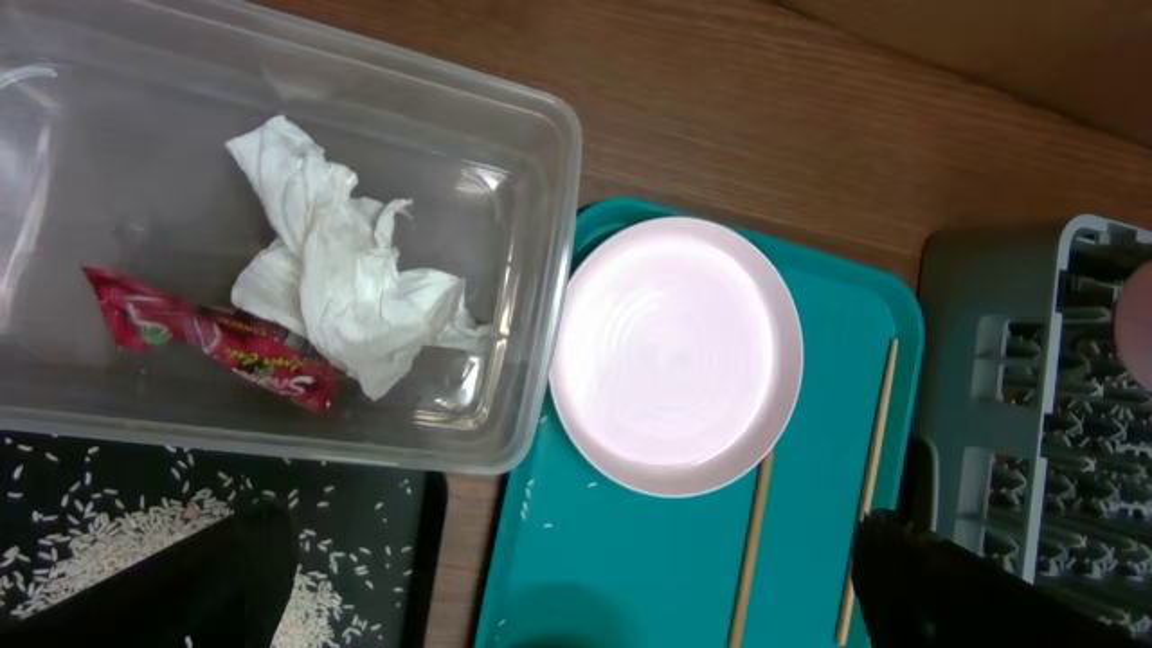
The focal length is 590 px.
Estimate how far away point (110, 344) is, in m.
0.313
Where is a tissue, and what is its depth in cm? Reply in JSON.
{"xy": [321, 285], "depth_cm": 30.0}
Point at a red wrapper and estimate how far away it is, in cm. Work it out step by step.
Position in the image: (150, 317)
Opposite edges: (99, 303), (338, 381)
Size in pixels = √((338 - 99)² + (381 - 303)²) = 251 px
Real size ≈ 13.0 cm
Distance = focal length × real size / size in pixels = 590 × 13.0 / 251 = 30.6 cm
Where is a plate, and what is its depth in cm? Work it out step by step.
Position in the image: (677, 362)
Opposite edges: (651, 494), (707, 221)
Size in pixels = √((707 - 651)² + (494 - 221)²) = 279 px
Real size ≈ 18.7 cm
Distance = focal length × real size / size in pixels = 590 × 18.7 / 279 = 39.5 cm
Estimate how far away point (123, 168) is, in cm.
31.7
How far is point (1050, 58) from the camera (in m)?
0.447
